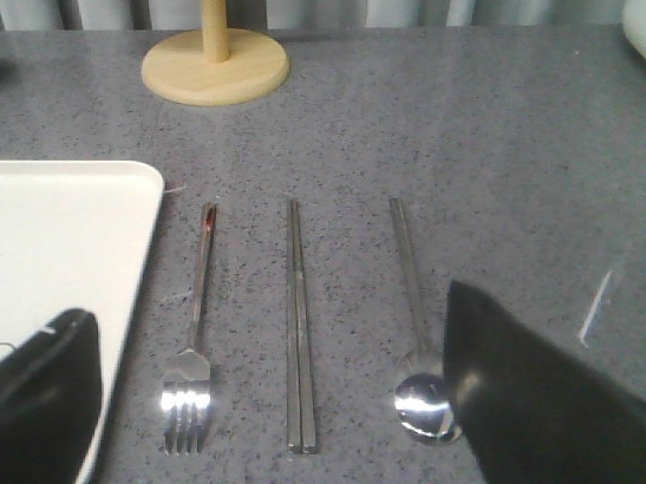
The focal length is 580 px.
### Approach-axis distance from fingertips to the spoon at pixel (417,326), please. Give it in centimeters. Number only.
19

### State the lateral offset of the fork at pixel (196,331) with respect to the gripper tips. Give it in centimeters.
4 to the left

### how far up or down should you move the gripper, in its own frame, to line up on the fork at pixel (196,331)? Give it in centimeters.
13 down

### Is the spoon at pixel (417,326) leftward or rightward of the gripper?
right

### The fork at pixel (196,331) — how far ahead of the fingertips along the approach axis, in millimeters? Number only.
192

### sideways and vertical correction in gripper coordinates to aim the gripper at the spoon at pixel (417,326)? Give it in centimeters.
9 to the right; 13 down

